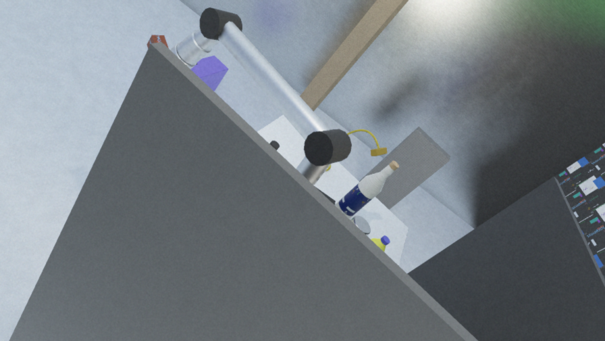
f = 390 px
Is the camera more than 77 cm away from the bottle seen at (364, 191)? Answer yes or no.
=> Yes
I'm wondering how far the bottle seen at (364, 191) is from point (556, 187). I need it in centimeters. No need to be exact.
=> 68 cm
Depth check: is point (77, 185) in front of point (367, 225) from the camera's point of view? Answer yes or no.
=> No
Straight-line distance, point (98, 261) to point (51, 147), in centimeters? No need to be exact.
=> 148 cm
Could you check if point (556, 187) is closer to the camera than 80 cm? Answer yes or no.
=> No
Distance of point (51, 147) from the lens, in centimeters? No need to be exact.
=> 187 cm
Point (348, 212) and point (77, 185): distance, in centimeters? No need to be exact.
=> 129 cm
